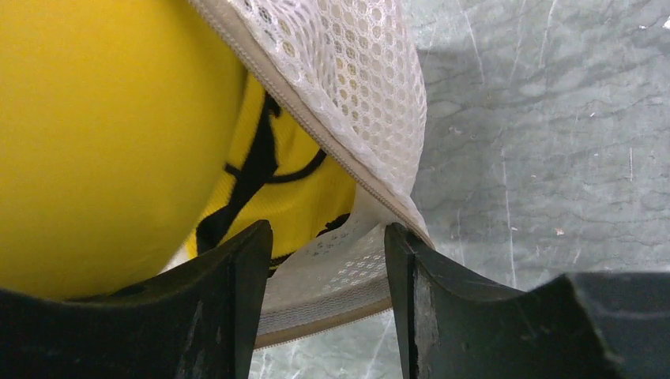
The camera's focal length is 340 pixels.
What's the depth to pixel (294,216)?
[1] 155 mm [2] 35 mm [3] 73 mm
1
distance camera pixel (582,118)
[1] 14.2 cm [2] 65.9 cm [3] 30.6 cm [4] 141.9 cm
1
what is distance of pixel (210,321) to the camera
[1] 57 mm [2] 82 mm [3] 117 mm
2
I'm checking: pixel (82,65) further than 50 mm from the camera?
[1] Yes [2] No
1
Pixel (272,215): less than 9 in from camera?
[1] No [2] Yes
2
